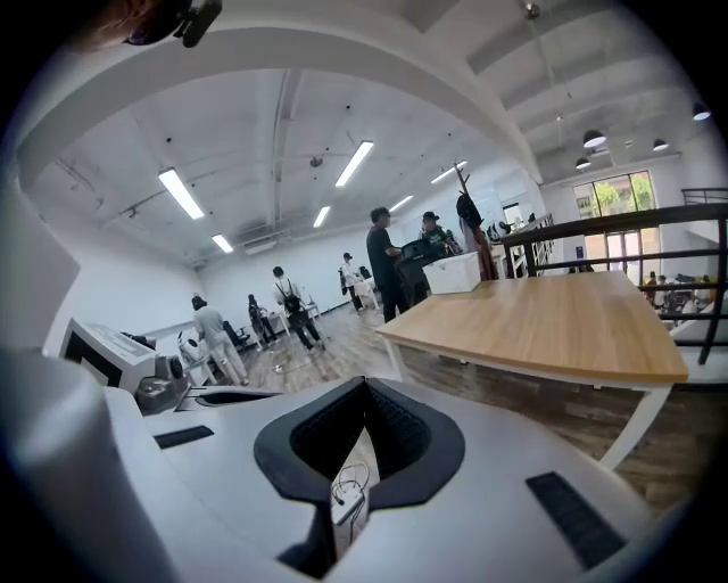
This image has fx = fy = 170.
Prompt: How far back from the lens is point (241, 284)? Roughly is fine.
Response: 4.1 m

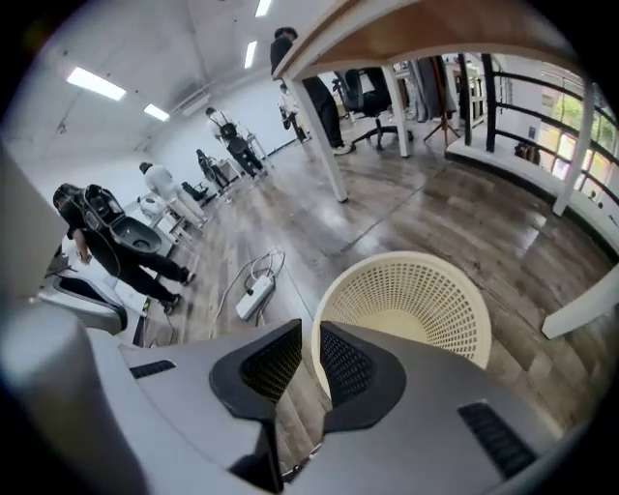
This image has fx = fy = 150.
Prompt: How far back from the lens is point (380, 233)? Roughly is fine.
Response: 0.6 m

